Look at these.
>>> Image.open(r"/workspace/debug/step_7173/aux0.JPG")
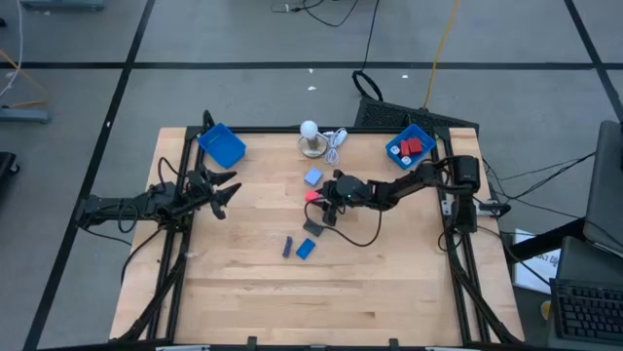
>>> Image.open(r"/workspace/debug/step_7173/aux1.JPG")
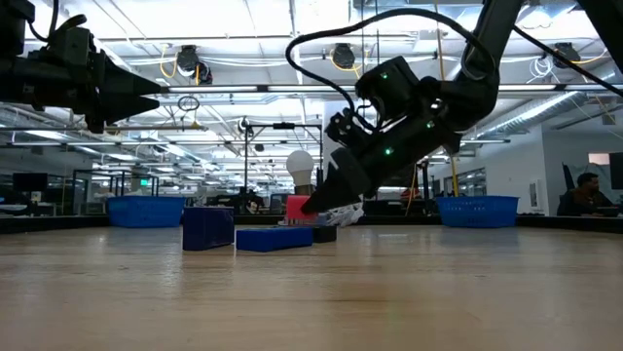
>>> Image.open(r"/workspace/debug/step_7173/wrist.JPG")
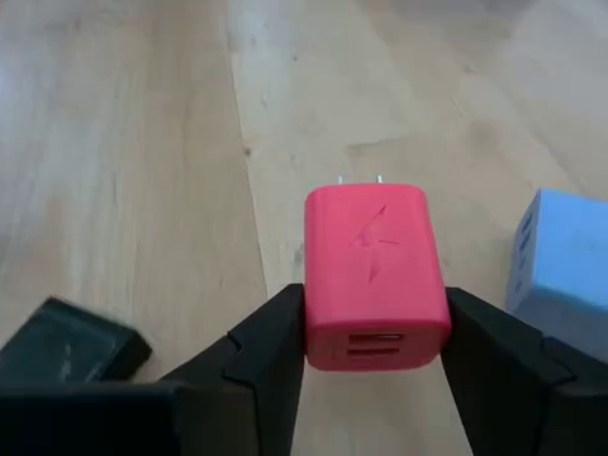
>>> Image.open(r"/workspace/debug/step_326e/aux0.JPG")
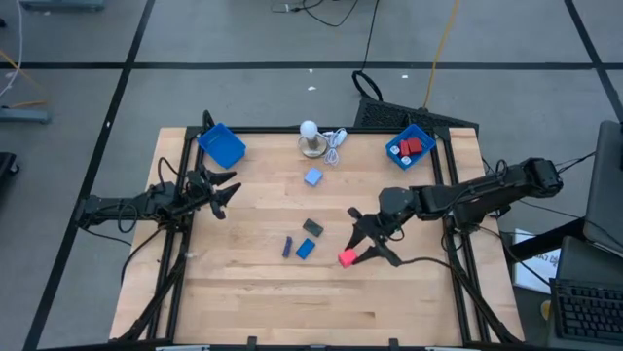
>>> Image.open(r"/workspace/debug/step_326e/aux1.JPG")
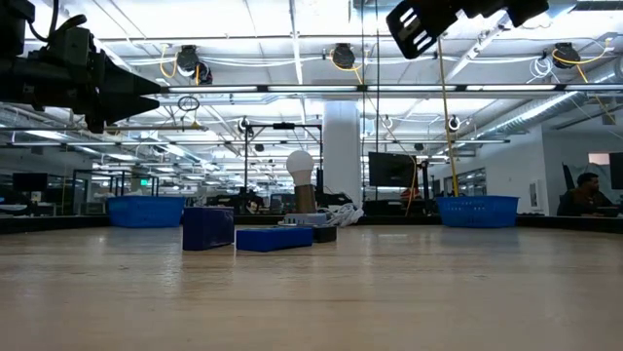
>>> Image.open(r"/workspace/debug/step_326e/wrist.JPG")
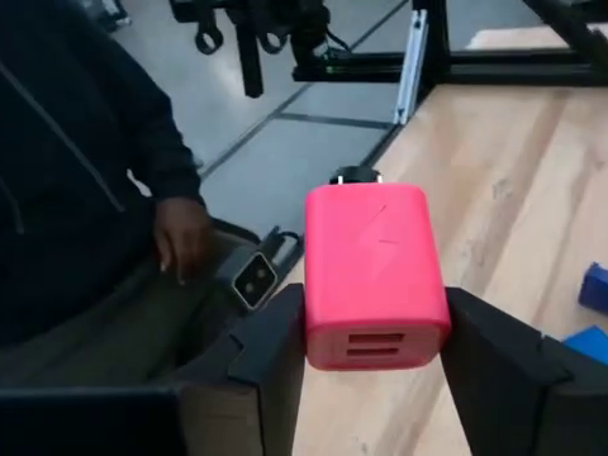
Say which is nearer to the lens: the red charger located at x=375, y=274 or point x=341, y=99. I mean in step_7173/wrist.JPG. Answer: the red charger located at x=375, y=274
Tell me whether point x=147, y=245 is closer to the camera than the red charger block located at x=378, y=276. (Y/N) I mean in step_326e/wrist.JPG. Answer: N
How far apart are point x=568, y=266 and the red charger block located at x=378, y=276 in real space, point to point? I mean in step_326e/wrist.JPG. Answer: 31.3 centimetres
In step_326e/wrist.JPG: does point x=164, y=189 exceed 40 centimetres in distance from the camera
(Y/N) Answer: Y
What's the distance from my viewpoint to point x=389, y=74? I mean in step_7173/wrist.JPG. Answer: 23.1 centimetres
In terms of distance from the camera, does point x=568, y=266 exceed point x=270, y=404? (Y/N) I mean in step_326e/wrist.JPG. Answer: Y
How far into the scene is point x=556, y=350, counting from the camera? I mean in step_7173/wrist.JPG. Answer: 6.5 centimetres
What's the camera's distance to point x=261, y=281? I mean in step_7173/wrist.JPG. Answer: 14.9 centimetres
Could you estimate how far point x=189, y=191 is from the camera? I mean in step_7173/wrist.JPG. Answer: 17.9 centimetres
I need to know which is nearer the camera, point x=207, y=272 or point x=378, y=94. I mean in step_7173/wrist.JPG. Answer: point x=207, y=272
